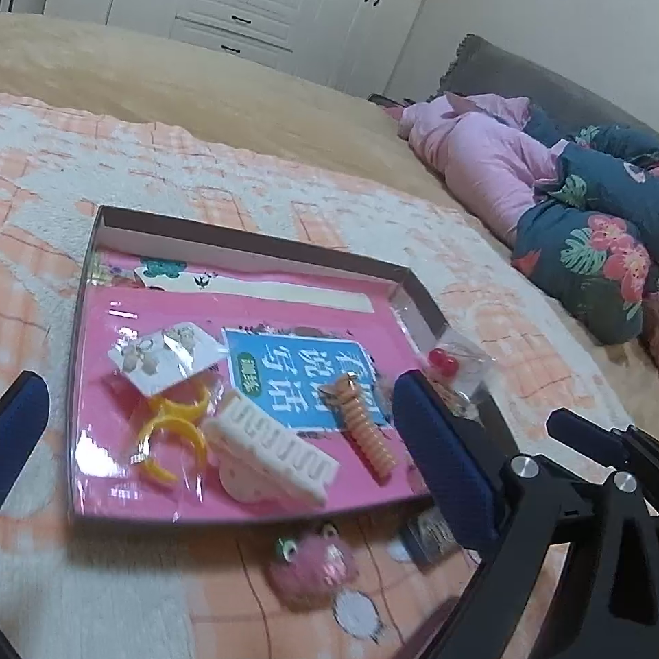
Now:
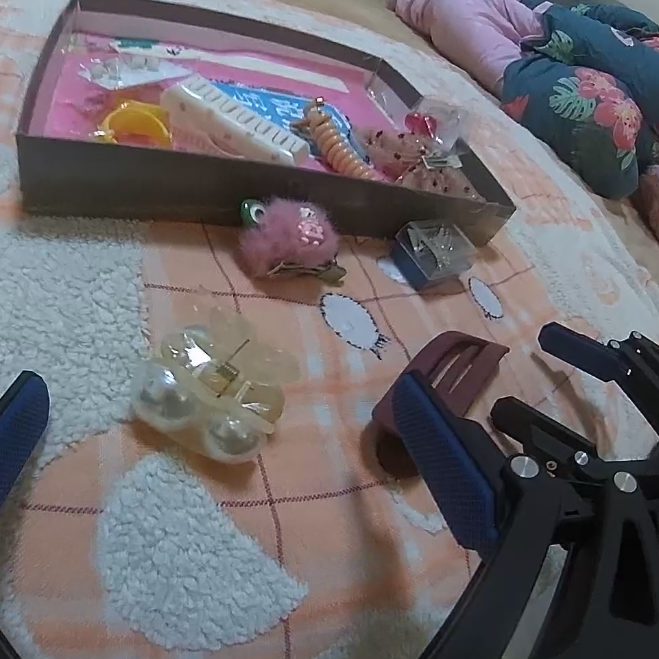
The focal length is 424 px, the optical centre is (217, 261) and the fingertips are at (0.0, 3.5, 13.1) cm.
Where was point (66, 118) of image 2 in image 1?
[98, 411]
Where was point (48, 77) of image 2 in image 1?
[79, 360]
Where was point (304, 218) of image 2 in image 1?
[330, 560]
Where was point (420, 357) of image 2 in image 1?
[411, 639]
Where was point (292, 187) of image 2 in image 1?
[321, 520]
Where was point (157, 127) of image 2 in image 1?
[192, 433]
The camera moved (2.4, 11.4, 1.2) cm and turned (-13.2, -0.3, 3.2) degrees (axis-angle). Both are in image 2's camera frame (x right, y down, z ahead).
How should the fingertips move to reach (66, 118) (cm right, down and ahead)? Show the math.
In image 1: (98, 411)
Lens distortion: too large to triangulate
Depth ≈ 21.9 cm
Right of the camera ≈ -8.6 cm
Down from the camera ≈ -8.1 cm
From the fingertips = (right, down, depth) − fingertips = (-8.6, -8.1, 21.9) − (0.0, 3.5, 13.1) = (-8.6, -11.6, 8.8) cm
Between the fingers? no
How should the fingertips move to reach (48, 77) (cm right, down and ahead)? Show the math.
In image 1: (79, 360)
Lens distortion: too large to triangulate
Depth ≈ 21.2 cm
Right of the camera ≈ -9.7 cm
Down from the camera ≈ -10.5 cm
From the fingertips = (right, down, depth) − fingertips = (-9.7, -10.5, 21.2) − (0.0, 3.5, 13.1) = (-9.7, -14.0, 8.1) cm
Between the fingers? no
